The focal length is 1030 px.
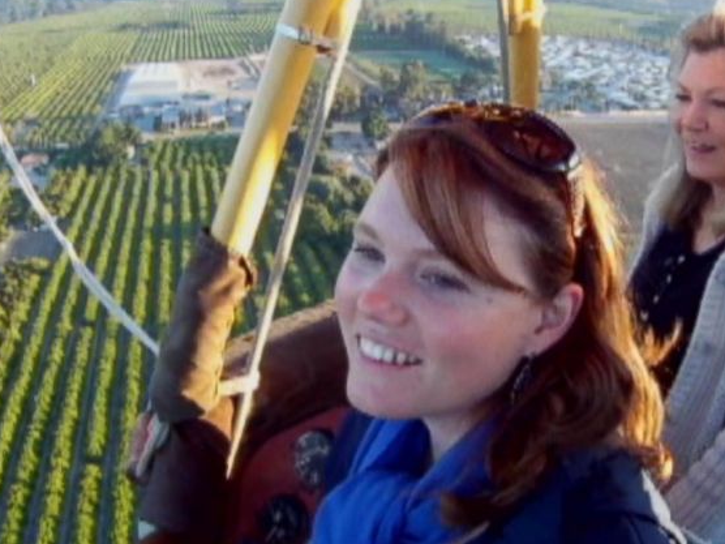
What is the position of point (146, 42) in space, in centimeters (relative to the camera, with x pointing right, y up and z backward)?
(-155, 166, -751)

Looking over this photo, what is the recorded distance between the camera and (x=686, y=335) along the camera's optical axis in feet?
3.40

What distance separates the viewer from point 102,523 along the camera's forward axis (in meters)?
6.88

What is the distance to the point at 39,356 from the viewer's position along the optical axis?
9.48 metres

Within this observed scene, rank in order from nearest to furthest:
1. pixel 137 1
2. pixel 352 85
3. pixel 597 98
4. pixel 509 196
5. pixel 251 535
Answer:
pixel 509 196 → pixel 251 535 → pixel 352 85 → pixel 597 98 → pixel 137 1

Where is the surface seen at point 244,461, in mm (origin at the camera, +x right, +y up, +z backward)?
(-117, -187, -1033)

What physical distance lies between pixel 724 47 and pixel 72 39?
38.6ft

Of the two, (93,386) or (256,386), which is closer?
(256,386)

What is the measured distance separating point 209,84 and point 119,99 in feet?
24.7

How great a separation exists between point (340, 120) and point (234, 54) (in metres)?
0.60

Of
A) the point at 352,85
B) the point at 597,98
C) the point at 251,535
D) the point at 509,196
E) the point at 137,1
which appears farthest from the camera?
the point at 137,1

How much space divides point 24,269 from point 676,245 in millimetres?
10589

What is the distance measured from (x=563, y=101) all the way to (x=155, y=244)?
27.4 ft

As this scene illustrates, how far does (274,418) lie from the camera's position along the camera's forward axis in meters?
1.06

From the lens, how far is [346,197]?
2.30 meters

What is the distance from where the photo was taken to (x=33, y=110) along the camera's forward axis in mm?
12986

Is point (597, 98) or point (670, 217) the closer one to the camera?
point (670, 217)

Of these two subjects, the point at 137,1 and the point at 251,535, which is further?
the point at 137,1

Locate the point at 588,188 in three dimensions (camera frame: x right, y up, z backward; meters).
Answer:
(0.15, 0.06, -0.69)

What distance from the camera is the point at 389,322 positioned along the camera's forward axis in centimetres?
63

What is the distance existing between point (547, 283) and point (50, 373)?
897 centimetres

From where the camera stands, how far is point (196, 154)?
12.5 meters

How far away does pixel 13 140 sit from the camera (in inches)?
518
